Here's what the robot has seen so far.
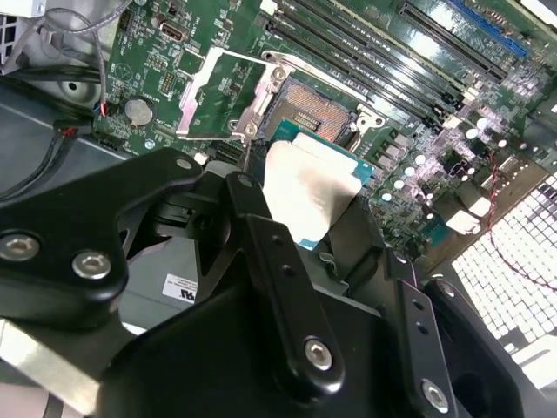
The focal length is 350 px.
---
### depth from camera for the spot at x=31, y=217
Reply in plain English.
The depth of the spot at x=31, y=217 is 2.6 inches.

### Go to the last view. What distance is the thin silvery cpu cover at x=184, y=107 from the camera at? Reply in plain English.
The estimated depth of the thin silvery cpu cover at x=184, y=107 from the camera is 7.9 inches.

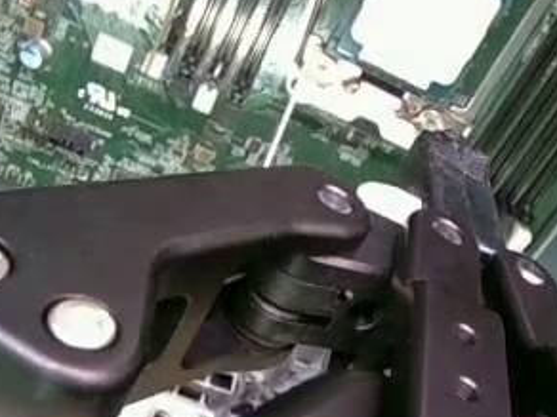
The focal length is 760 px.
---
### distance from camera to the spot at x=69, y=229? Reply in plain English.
The depth of the spot at x=69, y=229 is 3.4 inches.

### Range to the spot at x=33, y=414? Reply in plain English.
The range from the camera to the spot at x=33, y=414 is 2.8 inches.

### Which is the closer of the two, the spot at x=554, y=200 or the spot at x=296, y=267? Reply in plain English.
Checking the spot at x=554, y=200 against the spot at x=296, y=267, the one with less depth is the spot at x=296, y=267.

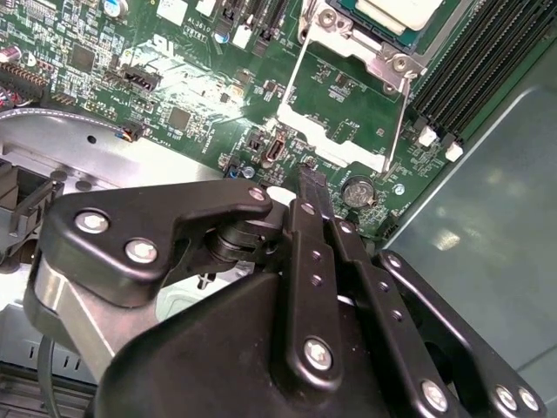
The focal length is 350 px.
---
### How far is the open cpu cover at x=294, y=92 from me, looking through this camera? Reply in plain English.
In this image, the depth of the open cpu cover at x=294, y=92 is roughly 7.7 inches.

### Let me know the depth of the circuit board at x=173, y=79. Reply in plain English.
The estimated depth of the circuit board at x=173, y=79 from the camera is 7.6 inches.

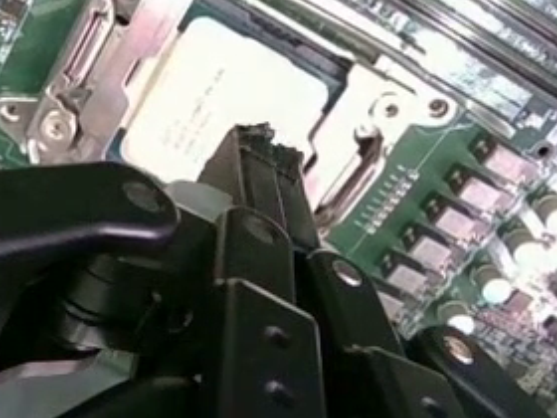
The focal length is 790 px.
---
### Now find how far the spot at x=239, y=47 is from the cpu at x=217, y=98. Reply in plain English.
The real-world distance between the cpu at x=217, y=98 and the spot at x=239, y=47 is approximately 0.5 inches.

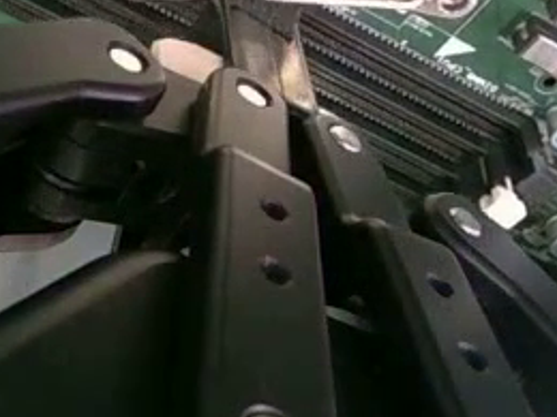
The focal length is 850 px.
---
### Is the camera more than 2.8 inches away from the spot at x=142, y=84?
yes

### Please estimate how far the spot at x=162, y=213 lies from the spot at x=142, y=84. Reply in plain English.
The vector from the spot at x=162, y=213 to the spot at x=142, y=84 has a length of 0.7 inches.

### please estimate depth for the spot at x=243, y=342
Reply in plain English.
The depth of the spot at x=243, y=342 is 3.0 inches.

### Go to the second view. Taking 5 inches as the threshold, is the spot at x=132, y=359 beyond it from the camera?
no

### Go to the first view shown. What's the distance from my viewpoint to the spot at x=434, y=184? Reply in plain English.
Measured from the camera, the spot at x=434, y=184 is 11.4 inches away.

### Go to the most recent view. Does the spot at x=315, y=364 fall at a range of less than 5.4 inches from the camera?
yes

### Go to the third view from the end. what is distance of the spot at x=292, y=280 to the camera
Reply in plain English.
The scene depth at the spot at x=292, y=280 is 3.3 inches.

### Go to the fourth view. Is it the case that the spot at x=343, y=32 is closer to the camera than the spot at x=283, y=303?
no

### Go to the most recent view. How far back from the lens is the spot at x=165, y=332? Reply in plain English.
The camera's distance to the spot at x=165, y=332 comes out to 3.3 inches.

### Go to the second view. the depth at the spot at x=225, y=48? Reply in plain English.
The spot at x=225, y=48 is at a depth of 11.0 inches.

